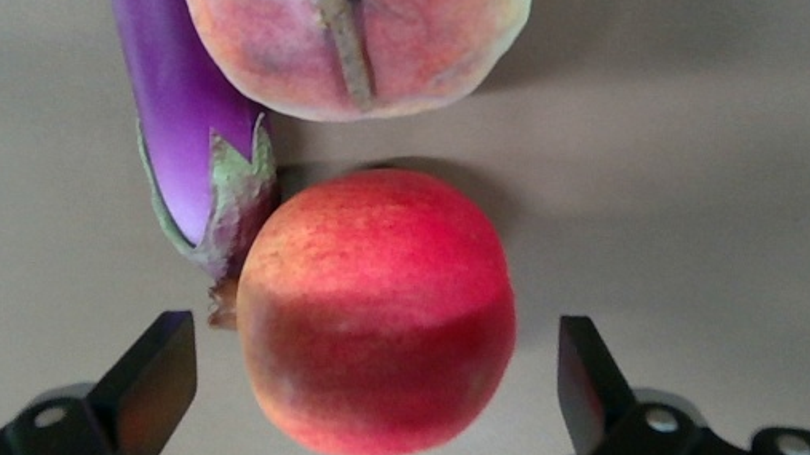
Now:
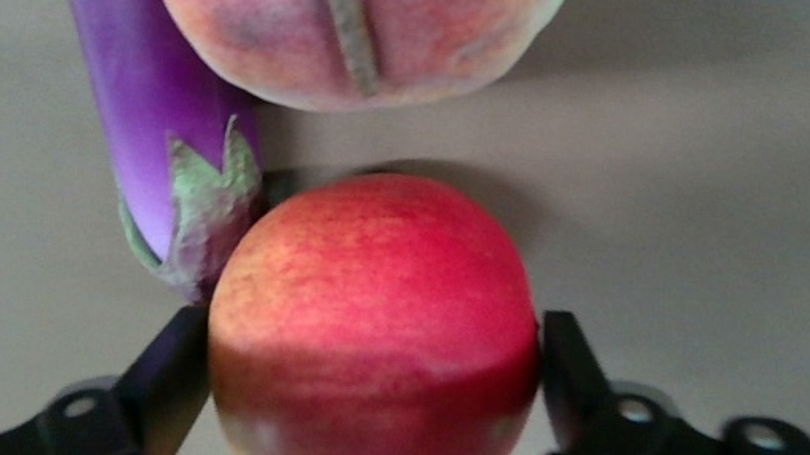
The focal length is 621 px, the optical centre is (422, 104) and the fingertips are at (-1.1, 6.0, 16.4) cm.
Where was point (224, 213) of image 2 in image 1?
[252, 196]
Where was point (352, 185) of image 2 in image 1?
[358, 179]
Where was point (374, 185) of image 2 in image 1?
[377, 179]
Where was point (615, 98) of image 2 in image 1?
[578, 103]
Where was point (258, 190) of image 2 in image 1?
[275, 179]
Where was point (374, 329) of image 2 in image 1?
[381, 294]
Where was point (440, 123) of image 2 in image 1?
[430, 126]
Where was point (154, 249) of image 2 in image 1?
[185, 234]
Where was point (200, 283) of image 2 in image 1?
[230, 259]
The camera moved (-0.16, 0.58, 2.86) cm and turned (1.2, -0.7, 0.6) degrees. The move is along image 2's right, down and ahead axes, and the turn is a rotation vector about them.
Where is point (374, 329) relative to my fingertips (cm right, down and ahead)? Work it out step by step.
Match in image 1: (381, 294)
Lens distortion: small
Corrected for the turn = (381, 294) rotated by (-1.2, 0.7, -0.6) degrees = (390, 309)
Parallax in y = 309 - 329 = -20 px
Pixels from centre = 309 - 104 = 205 px
Depth = (focal length * move down - pixels from centre * move ahead) / parallax = (621 * 0.58 - 205 * 2.86) / (-20) = (360.18 - 586.3) / (-20) = -226.12 / (-20) = 11.3 cm
Right of the camera = (x - centre x) * depth / focal length = (374 - 422) * 11.3 / 621 = -0.9 cm
Down from the camera = (y - centre y) * depth / focal length = (329 - 104) * 11.3 / 621 = 4.1 cm
Offset = (right, down, depth) - fingertips = (-0.9, 4.1, 11.3) - (-1.1, 6.0, 16.4) = (0.2, -1.9, -5.1) cm
Would the fingertips close on that exact spot? no
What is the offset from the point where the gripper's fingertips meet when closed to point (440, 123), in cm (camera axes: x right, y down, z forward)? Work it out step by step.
Match in image 1: (430, 126)
Lens distortion: small
Corrected for the turn = (430, 126) rotated by (-1.2, 0.7, -0.6) degrees = (438, 139)
Parallax in y = 139 - 123 = 16 px
Pixels from centre = 139 - 104 = 35 px
Depth = (focal length * move down - pixels from centre * move ahead) / parallax = (621 * 0.58 - 35 * 2.86) / 16 = (360.18 - 100.1) / 16 = 260.08 / 16 = 16.3 cm
Right of the camera = (x - centre x) * depth / focal length = (440 - 422) * 16.3 / 621 = 0.5 cm
Down from the camera = (y - centre y) * depth / focal length = (123 - 104) * 16.3 / 621 = 0.5 cm
Offset = (right, down, depth) - fingertips = (0.5, 0.5, 16.3) - (-1.1, 6.0, 16.4) = (1.6, -5.5, -0.1) cm
Would the fingertips close on that exact spot? no
